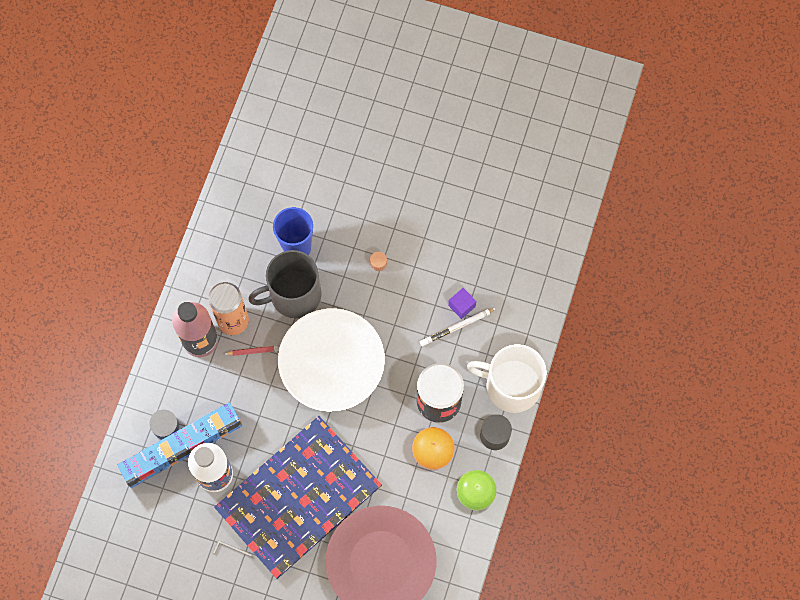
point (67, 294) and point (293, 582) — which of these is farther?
point (67, 294)

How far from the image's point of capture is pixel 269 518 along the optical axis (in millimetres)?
2468

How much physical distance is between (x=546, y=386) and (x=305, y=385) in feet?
2.565

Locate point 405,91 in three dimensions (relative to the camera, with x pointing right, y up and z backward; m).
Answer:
(0.010, 0.368, -2.706)

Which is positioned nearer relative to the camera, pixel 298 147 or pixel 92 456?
pixel 298 147

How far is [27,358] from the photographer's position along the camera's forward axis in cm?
318.9

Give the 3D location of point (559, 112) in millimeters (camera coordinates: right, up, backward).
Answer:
(280, 329, -2694)

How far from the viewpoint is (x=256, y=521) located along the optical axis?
2466 millimetres

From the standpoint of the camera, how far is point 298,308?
8.302 feet

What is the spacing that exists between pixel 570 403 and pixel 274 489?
2.888 ft

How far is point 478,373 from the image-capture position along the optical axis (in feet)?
8.279

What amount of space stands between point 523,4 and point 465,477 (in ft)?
4.506

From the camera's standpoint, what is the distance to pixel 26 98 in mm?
3365

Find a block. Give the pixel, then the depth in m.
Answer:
(462, 303), 2.555 m

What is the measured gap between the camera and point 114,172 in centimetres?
331.3

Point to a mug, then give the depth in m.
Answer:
[513,377], 2.547 m

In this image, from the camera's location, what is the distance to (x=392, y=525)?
246.9cm

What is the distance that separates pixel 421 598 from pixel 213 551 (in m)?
0.343

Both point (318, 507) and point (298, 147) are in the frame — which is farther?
point (298, 147)
